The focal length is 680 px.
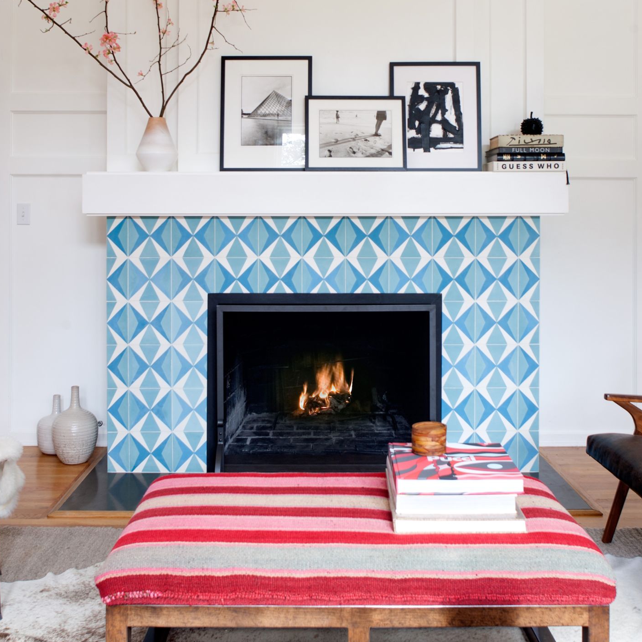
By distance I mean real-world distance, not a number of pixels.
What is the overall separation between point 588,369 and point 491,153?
1281mm

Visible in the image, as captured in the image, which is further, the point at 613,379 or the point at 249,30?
the point at 613,379

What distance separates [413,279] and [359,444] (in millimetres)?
802

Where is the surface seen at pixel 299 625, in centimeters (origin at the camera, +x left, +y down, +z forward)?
(4, 61, 138)

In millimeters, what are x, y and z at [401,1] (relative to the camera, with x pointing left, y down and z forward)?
(-332, -1319, 2810)

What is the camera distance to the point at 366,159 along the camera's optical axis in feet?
9.10

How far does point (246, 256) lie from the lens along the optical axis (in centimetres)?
284

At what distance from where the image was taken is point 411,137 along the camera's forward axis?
2.80 meters

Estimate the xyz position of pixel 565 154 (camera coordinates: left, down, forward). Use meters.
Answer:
(-1.08, -0.74, 3.01)

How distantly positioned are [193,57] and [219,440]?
1604mm

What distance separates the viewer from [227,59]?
2804mm

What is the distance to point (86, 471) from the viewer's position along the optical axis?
9.95 feet

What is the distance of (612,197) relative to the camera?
334 cm

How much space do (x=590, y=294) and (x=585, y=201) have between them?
46 centimetres

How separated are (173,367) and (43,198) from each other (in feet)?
3.85

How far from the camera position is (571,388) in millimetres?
3403

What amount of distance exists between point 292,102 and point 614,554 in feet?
6.81

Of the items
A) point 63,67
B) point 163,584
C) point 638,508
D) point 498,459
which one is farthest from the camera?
point 63,67

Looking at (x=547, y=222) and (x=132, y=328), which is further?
(x=547, y=222)

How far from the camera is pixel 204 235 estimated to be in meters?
2.83

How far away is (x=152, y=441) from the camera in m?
2.90

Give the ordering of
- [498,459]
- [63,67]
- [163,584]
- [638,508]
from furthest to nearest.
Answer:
[63,67] > [638,508] > [498,459] > [163,584]

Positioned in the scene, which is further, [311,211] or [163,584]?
[311,211]
